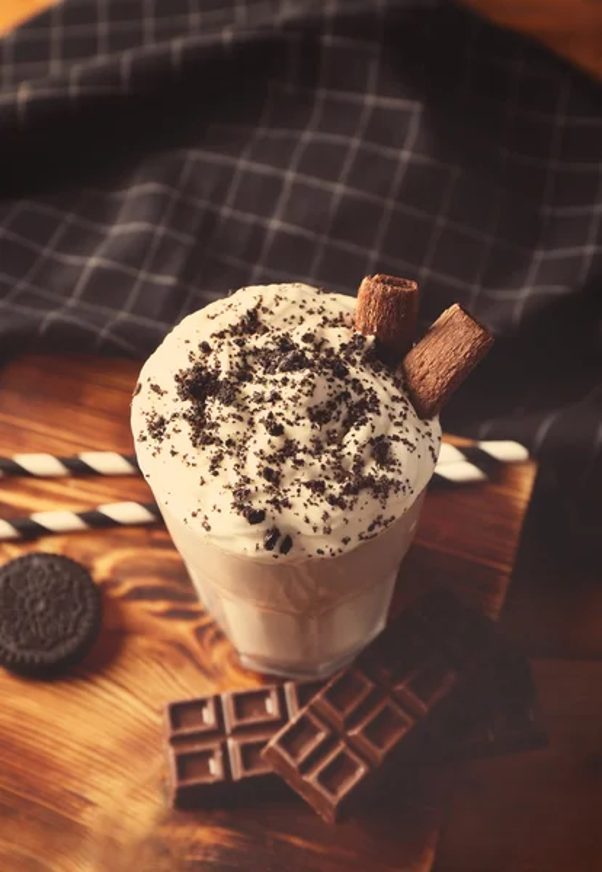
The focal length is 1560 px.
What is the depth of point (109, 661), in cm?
62.8
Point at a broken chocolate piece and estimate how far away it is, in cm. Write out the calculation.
Position in the image: (387, 704)
Endpoints: (294, 788), (483, 616)
Size in pixels = √((483 − 294)² + (788 − 616)²) = 256 px
True size ≈ 9.9 cm
Distance = focal length × true size / size in pixels = 1560 × 9.9 / 256 = 60.3 cm
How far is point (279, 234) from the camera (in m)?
0.743
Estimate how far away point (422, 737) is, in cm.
60.6
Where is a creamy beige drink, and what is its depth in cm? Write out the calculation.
Position in the image: (284, 471)
Endpoints: (246, 288), (324, 672)
Size in pixels = √((324 − 246)² + (672 − 288)²) = 392 px
True size ≈ 13.7 cm
Distance = focal length × true size / size in pixels = 1560 × 13.7 / 392 = 54.5 cm
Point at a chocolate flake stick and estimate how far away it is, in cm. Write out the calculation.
Position in the image: (444, 359)
Endpoints: (415, 407), (470, 316)
Size in pixels = √((470 − 415)² + (407 − 316)²) = 106 px
True size ≈ 3.7 cm
Distance = focal length × true size / size in pixels = 1560 × 3.7 / 106 = 54.5 cm
